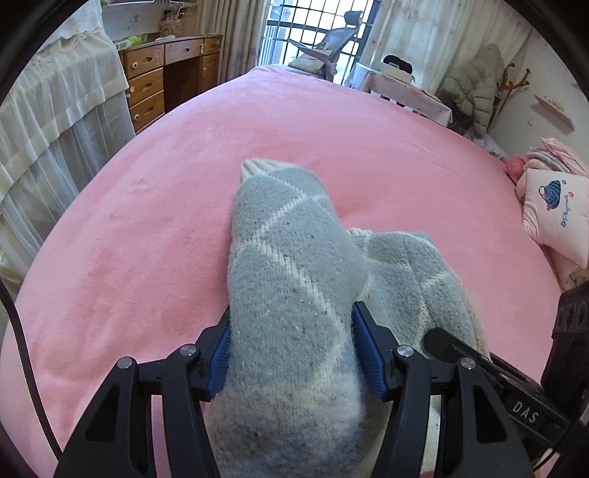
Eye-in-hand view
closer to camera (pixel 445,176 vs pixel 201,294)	pixel 201,294
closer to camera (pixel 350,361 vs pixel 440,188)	pixel 350,361
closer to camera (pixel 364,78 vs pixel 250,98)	pixel 250,98
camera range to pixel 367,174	0.445 meters
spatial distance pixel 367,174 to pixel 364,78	1.445 meters
